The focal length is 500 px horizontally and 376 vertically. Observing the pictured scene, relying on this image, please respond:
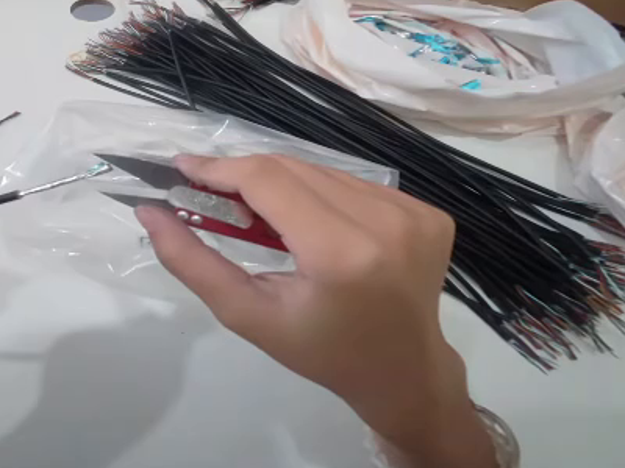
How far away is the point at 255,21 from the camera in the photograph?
51.0 centimetres

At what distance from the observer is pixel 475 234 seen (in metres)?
0.456

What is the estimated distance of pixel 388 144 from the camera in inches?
18.56

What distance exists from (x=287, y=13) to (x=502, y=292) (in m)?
0.414

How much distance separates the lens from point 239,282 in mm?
171

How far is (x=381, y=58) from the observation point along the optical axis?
43.8cm

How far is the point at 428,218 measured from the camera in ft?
0.583

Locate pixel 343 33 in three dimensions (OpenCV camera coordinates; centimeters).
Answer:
(3.7, -24.7, 44.7)

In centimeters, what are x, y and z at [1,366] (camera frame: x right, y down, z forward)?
(-21.0, 12.2, 34.4)

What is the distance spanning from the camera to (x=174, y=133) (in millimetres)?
302

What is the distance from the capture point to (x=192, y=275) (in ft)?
0.553

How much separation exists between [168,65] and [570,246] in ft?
1.285

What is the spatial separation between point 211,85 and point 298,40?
12.8 cm

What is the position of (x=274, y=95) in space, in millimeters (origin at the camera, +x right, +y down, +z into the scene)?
(-30, -171, 459)

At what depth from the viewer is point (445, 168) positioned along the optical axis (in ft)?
1.561
